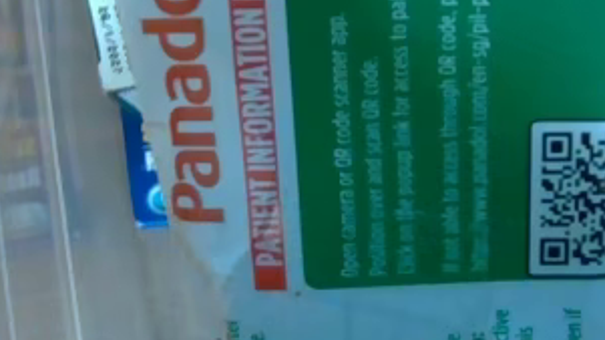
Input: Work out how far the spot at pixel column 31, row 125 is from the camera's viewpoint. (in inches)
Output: 9.1
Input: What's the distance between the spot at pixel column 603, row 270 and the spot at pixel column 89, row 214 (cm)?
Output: 19.9
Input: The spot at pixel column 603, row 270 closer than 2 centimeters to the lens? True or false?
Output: False.
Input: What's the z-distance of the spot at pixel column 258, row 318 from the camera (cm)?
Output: 6.1
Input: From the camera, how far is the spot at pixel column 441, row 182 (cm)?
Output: 5.5
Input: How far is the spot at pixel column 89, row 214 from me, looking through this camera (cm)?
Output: 22.9
